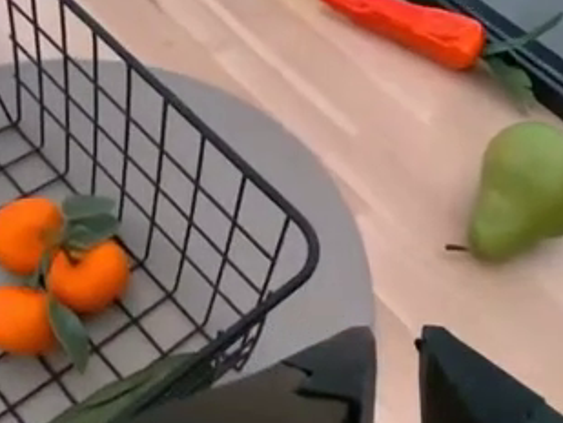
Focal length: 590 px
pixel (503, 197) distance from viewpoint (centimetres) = 38.1
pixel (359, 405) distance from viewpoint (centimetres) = 7.2
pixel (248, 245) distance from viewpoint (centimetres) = 39.5
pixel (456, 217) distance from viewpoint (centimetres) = 42.6
